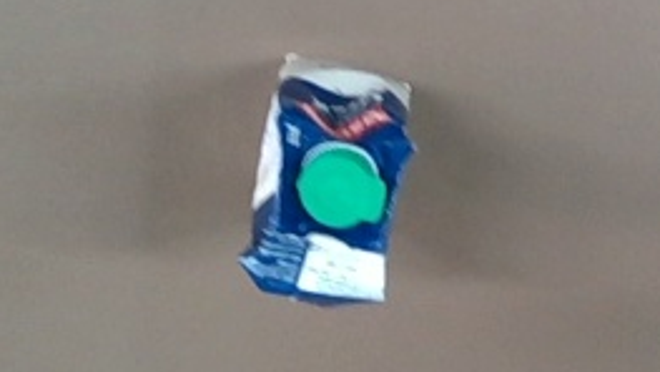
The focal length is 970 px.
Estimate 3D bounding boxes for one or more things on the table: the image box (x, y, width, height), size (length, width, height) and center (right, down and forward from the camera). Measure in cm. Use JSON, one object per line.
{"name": "blue snack packet", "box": [241, 55, 173, 249], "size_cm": [8.5, 6.0, 19.6], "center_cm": [0.3, -1.8, 49.0]}

